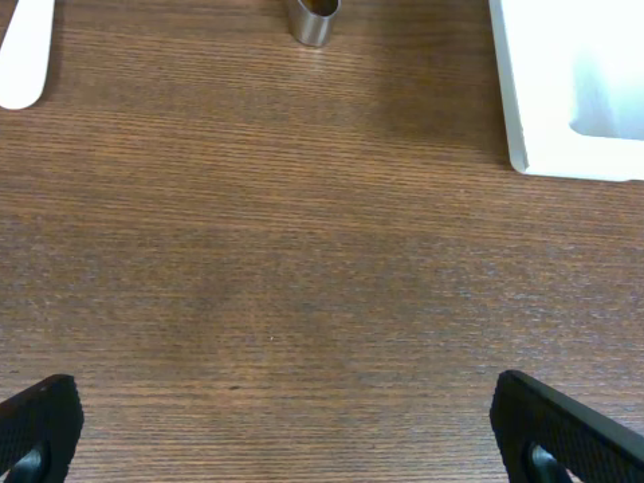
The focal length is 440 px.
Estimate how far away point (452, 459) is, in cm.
16.5
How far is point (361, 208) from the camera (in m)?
0.19
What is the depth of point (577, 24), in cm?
22.8
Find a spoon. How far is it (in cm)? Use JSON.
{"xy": [18, 78], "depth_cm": 19.1}
